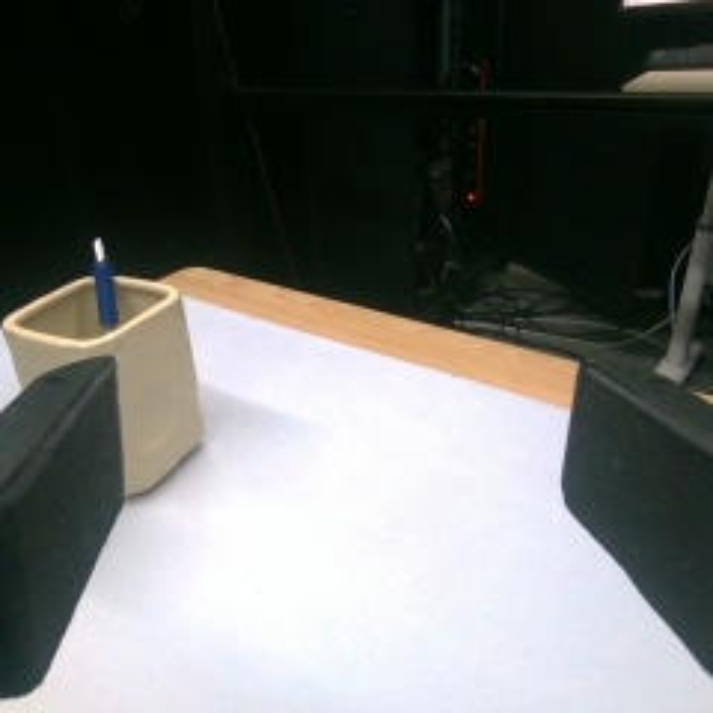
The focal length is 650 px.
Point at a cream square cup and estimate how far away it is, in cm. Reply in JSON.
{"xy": [164, 432], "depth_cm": 37.6}
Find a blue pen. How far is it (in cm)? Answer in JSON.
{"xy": [108, 295], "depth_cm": 38.5}
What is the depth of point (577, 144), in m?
1.782
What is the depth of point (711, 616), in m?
0.071
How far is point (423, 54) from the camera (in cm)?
154.0
